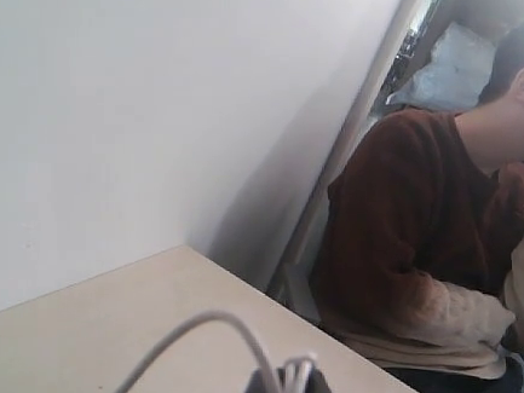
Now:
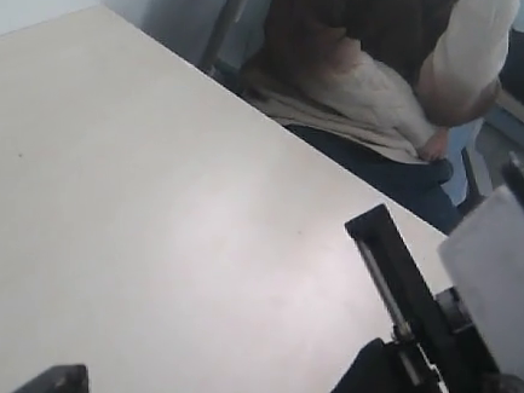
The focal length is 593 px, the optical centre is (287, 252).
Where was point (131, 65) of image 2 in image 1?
[207, 297]
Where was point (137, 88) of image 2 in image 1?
[212, 318]
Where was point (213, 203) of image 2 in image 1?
out of view
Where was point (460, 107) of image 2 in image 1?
out of view
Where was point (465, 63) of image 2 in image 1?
out of view
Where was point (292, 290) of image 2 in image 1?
out of view
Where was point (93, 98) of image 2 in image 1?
[172, 330]
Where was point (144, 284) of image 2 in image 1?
out of view
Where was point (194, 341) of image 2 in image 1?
out of view
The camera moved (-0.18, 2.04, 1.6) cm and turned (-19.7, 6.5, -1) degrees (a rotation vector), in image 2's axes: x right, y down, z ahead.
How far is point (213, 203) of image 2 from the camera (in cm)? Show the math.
In image 1: out of view, so can't triangulate
Estimated depth ≈ 66.4 cm
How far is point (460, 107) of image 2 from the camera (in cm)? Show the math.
In image 1: out of view, so can't triangulate
Estimated depth ≈ 105.2 cm
